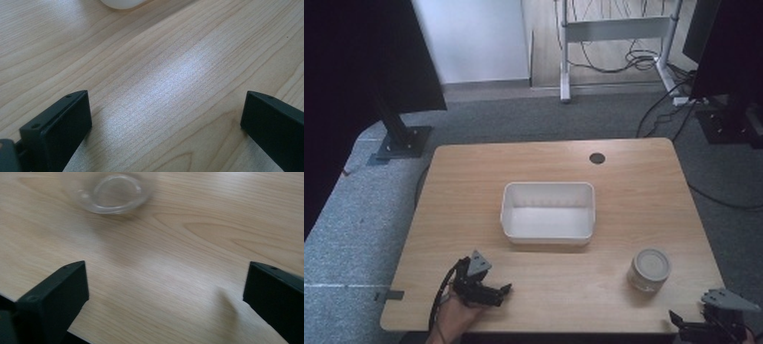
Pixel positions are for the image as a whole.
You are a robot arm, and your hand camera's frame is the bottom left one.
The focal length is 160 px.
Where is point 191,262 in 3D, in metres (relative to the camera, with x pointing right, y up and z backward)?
(0.029, -0.004, -0.120)

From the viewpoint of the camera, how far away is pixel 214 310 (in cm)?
10.4

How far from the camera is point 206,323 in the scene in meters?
0.10

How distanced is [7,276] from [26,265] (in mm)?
15

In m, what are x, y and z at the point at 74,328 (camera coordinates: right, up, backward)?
(-0.049, -0.045, -0.101)

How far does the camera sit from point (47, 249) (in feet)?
0.42

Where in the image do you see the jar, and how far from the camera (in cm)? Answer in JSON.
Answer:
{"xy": [114, 192], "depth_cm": 15.5}

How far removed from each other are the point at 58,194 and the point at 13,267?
80mm

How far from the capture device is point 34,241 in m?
0.13

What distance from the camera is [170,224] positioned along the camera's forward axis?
0.14 m

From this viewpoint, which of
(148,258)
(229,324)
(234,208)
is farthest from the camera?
(234,208)

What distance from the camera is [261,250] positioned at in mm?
123

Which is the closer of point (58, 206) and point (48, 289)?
point (48, 289)

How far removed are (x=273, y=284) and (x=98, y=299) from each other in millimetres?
99

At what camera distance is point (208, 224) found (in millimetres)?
136

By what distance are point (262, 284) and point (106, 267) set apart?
97mm

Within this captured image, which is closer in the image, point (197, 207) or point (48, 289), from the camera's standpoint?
point (48, 289)

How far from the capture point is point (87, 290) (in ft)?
0.28
